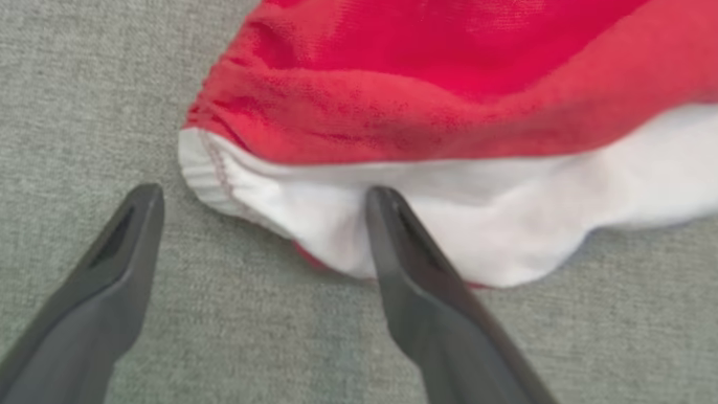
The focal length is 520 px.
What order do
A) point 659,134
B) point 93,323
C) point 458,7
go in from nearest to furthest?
point 93,323
point 458,7
point 659,134

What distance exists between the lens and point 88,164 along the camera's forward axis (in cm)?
10.3

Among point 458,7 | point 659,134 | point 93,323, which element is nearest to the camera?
point 93,323

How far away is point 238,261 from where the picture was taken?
0.11 metres

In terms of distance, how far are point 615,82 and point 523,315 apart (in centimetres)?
6.5

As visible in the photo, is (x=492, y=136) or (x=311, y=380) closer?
(x=492, y=136)

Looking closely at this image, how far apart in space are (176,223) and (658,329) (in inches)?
4.96

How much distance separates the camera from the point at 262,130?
0.281 ft

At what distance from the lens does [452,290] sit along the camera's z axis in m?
0.08

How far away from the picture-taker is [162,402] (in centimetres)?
10.2

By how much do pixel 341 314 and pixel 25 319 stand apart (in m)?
0.07

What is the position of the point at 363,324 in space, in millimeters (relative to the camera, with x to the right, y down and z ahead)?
(1, 28, 121)

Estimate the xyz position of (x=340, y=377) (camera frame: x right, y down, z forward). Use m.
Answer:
(-0.004, 0.039, 0.117)

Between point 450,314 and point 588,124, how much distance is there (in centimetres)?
4.1

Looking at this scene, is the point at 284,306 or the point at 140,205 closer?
the point at 140,205

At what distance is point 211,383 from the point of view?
107 mm

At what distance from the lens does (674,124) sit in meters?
0.11

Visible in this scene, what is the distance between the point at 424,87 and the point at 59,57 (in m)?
0.08

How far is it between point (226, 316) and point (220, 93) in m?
0.05

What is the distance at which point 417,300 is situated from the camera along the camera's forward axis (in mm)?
81

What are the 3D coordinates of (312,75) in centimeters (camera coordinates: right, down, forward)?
(-0.7, -2.0, 8.1)

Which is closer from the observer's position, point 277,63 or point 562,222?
point 277,63

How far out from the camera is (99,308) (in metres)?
0.07
